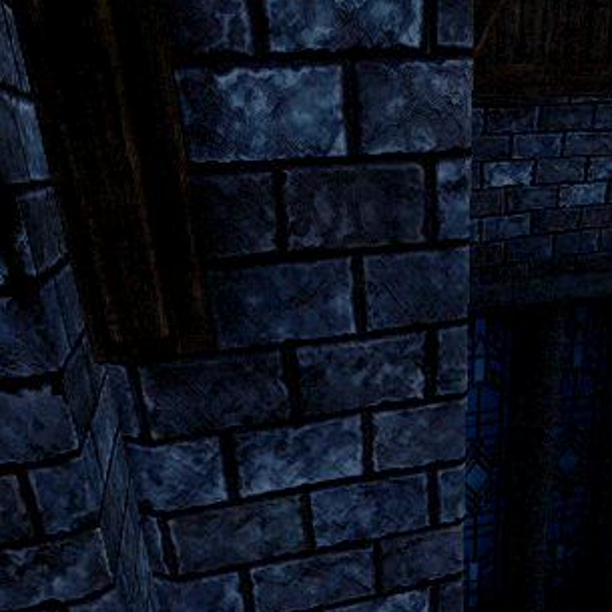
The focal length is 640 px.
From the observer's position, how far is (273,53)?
1.34 m

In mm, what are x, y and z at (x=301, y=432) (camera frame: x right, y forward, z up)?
(-7, 1506, -303)

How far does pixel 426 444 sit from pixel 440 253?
0.47 metres

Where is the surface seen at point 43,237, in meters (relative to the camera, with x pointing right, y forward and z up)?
(-0.56, 1.52, 0.13)

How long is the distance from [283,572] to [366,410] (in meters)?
0.48

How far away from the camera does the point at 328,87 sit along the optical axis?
4.47ft

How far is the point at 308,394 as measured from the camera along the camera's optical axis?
1.49 meters

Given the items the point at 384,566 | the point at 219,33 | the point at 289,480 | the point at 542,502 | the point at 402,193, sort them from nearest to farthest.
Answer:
the point at 219,33 → the point at 402,193 → the point at 289,480 → the point at 384,566 → the point at 542,502

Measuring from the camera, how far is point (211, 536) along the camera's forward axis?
4.99ft

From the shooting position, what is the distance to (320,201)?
1405 mm

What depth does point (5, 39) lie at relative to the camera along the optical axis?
1.53m

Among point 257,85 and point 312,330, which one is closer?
point 257,85

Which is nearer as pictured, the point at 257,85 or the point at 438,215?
the point at 257,85

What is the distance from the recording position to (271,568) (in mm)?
1570

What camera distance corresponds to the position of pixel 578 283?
5.07 meters

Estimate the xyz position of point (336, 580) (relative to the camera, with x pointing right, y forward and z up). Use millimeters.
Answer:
(78, 1612, -731)

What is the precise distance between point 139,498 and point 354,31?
1.10 metres

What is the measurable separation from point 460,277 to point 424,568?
0.80 metres

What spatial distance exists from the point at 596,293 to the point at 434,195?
4.24m

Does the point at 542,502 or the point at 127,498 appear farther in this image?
the point at 542,502

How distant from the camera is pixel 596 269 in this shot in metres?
5.20

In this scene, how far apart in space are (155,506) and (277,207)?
73 cm

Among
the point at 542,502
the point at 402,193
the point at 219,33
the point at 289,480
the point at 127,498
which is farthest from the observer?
the point at 542,502
